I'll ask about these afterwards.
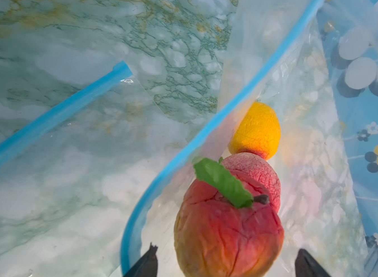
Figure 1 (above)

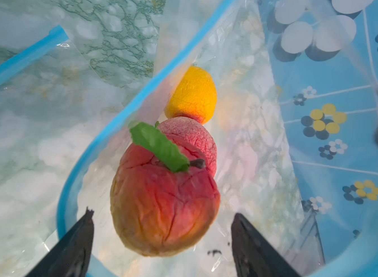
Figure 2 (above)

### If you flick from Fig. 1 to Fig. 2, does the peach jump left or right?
Left

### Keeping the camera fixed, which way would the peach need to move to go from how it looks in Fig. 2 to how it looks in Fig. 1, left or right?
Right

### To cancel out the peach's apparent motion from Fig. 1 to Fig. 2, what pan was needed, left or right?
Left

